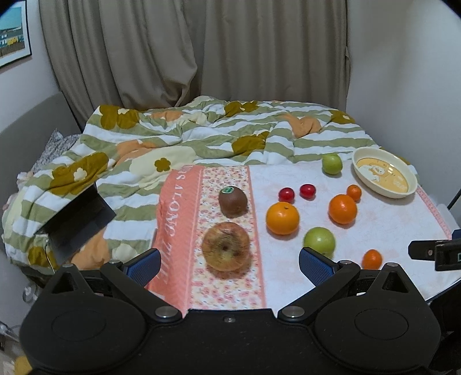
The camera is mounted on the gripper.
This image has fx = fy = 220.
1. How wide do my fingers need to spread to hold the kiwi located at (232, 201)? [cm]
5.3cm.
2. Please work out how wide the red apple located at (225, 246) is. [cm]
6.9cm.
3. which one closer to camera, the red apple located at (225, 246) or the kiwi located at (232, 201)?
The red apple.
